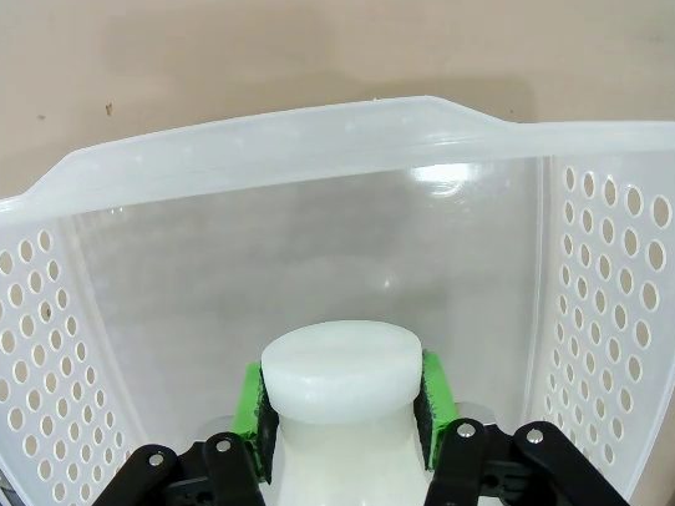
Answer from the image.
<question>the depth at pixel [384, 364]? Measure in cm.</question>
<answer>About 13.6 centimeters</answer>
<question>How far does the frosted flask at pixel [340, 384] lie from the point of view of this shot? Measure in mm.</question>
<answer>About 132 millimeters</answer>
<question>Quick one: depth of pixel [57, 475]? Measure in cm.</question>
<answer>About 13.2 centimeters</answer>
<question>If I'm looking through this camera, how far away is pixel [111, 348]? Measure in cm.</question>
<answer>About 17.5 centimeters</answer>
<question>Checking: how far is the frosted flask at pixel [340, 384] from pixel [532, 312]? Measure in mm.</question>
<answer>About 88 millimeters</answer>
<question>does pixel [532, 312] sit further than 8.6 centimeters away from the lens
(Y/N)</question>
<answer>Y</answer>
